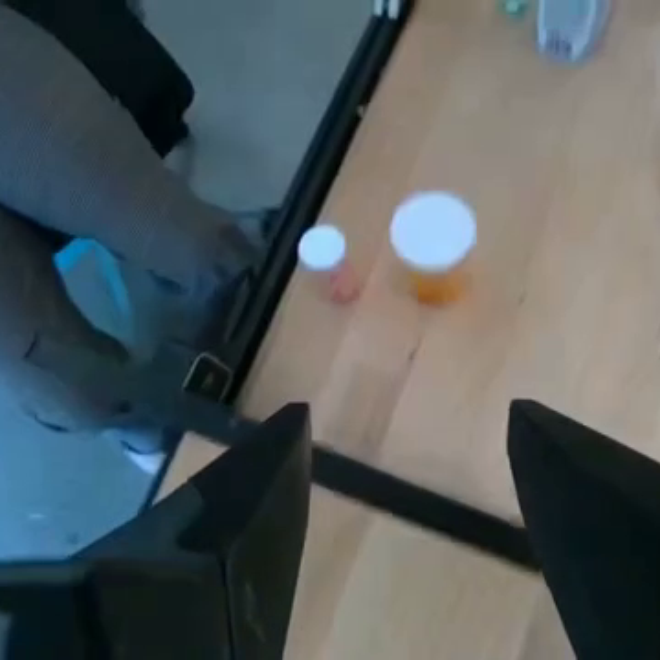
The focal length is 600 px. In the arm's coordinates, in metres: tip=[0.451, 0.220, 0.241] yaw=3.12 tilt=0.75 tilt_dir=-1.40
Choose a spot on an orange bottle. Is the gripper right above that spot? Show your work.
Orange bottle: at (431, 248)
Spot straight below the gripper: (457, 514)
Offset right in the picture ≈ -0.005 m
Offset up in the picture ≈ 0.132 m
Picture right, in the arm's axes = (cos(yaw), sin(yaw)) = (cos(3.12), sin(3.12)) = (-1.000, 0.022)
Picture up, in the arm's axes = (-sin(yaw), cos(yaw)) = (-0.022, -1.000)
Move = offset right × picture right + offset up × picture up = -0.005 × (-1.000, 0.022) + 0.132 × (-0.022, -1.000) = (0.002, -0.132) m
Goal = tip + move = (0.451, 0.220) + (0.002, -0.132) = (0.453, 0.088) m
Distance to move = √(0.002² + (-0.132)²) = 0.132 m
Lined up (within 0.02 m)? 0.132 ≥ 0.02, so no
